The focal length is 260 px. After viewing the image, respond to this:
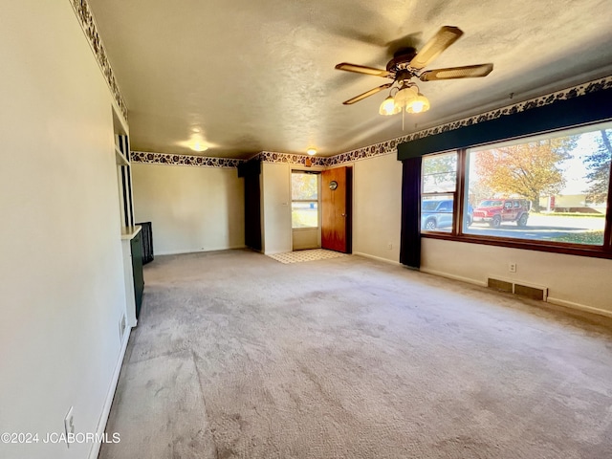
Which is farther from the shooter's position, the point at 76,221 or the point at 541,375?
the point at 541,375

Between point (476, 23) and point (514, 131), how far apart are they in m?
1.89

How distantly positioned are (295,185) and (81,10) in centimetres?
523

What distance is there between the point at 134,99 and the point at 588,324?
17.2ft

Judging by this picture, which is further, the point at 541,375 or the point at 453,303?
the point at 453,303

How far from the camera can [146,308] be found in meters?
2.97

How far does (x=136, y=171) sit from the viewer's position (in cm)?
581

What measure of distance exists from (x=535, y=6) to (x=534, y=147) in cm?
207

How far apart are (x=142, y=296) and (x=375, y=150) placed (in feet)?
15.2

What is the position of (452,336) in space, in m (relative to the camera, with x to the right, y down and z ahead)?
(1.30, 0.94, 2.33)

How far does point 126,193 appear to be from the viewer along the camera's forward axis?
3422 millimetres

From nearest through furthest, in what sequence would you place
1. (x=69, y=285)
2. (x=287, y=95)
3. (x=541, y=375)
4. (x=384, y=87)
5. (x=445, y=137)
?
(x=69, y=285) → (x=541, y=375) → (x=384, y=87) → (x=287, y=95) → (x=445, y=137)

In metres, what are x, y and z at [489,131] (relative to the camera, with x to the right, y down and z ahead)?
(2.37, -1.27, 3.42)

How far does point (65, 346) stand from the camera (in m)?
1.00

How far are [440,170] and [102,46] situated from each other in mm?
4343

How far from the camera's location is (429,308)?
294 centimetres

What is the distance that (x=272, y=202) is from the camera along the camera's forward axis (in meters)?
6.14

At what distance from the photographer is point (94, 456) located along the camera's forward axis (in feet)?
3.92

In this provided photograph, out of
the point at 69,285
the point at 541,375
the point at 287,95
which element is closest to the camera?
the point at 69,285

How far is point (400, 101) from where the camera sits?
89.4 inches

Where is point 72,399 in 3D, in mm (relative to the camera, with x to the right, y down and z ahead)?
(-913, 663, 1032)

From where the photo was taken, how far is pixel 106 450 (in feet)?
4.17

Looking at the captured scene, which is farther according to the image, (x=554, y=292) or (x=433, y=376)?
(x=554, y=292)
